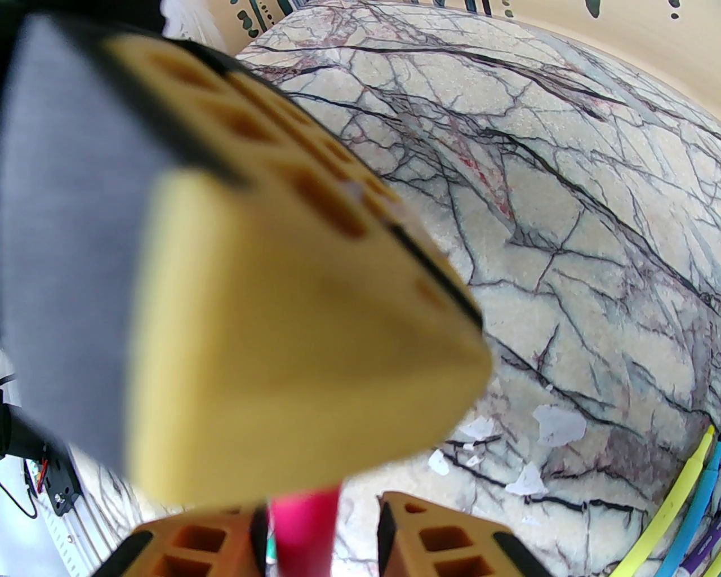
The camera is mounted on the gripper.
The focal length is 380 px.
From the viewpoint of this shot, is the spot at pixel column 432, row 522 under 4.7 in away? Yes
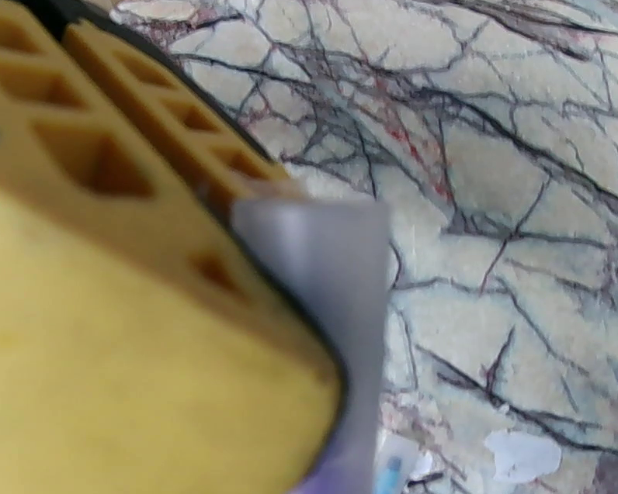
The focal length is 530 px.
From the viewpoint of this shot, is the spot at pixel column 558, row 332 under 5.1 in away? No
